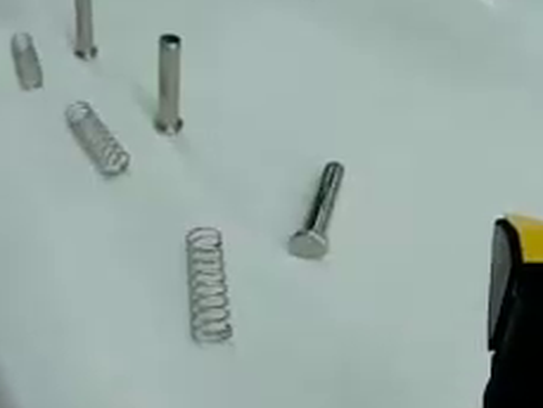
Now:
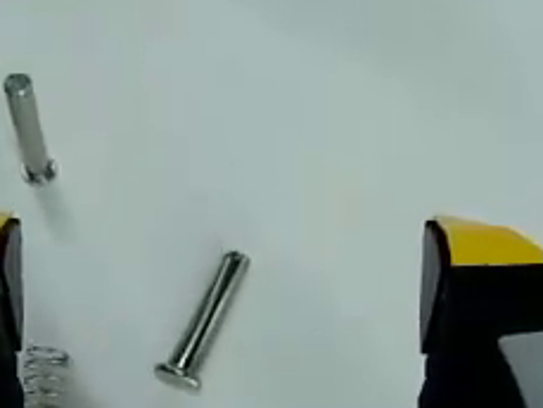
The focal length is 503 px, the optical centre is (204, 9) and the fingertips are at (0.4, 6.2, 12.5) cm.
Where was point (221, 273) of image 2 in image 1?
[327, 175]
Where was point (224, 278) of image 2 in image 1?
[329, 178]
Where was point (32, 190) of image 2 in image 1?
[163, 139]
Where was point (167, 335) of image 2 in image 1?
[296, 214]
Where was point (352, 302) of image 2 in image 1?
[426, 213]
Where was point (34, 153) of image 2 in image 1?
[170, 105]
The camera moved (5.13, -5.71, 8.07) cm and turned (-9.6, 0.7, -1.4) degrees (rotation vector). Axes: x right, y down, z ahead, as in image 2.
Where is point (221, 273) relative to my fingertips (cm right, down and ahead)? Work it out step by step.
Match in image 1: (327, 175)
Lens distortion: too large to triangulate
Depth by eye: about 17.6 cm
Right of the camera: about 0.7 cm
Down from the camera: about 10.3 cm
Offset = (right, down, depth) - fingertips = (0.7, 10.3, 17.6) - (0.4, 6.2, 12.5) = (0.3, 4.1, 5.1) cm
Between the fingers? no
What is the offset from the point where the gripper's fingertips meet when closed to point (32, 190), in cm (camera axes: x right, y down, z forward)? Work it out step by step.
Match in image 1: (163, 139)
Lens distortion: too large to triangulate
Depth by eye: about 20.5 cm
Right of the camera: about -7.7 cm
Down from the camera: about 8.1 cm
Offset = (right, down, depth) - fingertips = (-7.7, 8.1, 20.5) - (0.4, 6.2, 12.5) = (-8.1, 1.9, 8.0) cm
Between the fingers? no
